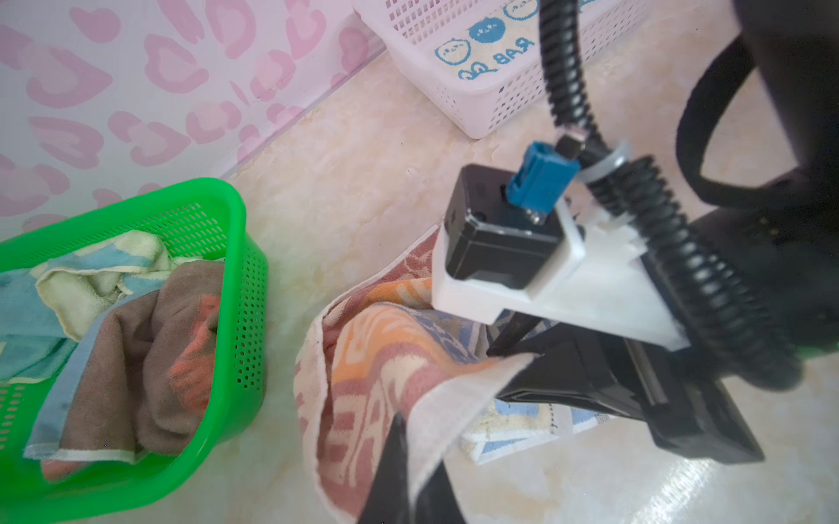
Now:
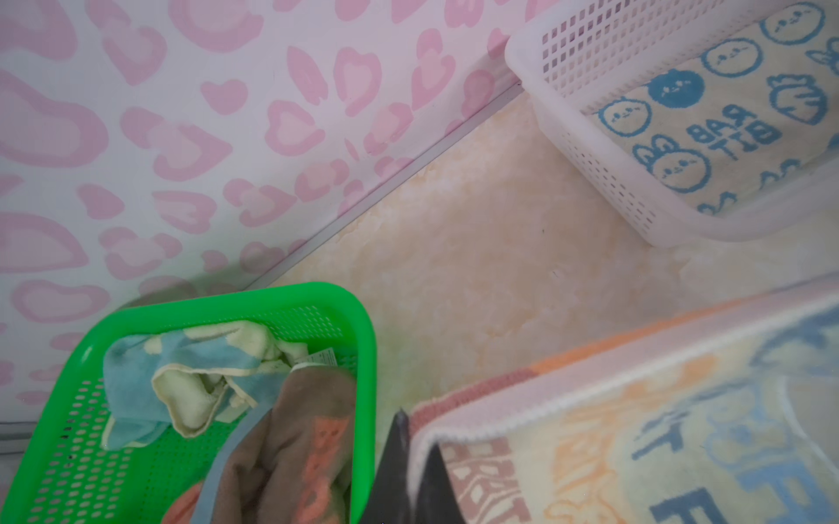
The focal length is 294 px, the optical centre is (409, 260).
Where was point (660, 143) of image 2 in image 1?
[476, 67]
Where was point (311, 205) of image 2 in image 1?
[207, 147]
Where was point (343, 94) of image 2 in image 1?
[219, 35]
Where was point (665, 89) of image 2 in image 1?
[480, 31]
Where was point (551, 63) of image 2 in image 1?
[395, 12]
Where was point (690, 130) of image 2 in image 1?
[495, 57]
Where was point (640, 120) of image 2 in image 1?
[463, 53]
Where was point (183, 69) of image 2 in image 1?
out of view
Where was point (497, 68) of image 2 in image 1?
[367, 27]
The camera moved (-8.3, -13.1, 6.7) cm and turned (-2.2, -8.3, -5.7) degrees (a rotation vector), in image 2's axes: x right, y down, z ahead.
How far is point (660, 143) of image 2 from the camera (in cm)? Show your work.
Same point in image 1: (476, 67)
Lens distortion: small, but non-square pixels can throw off triangulation
Depth: about 29.4 cm
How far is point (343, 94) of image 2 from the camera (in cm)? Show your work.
Same point in image 1: (219, 35)
Lens distortion: small, but non-square pixels can throw off triangulation
Depth: about 32.5 cm
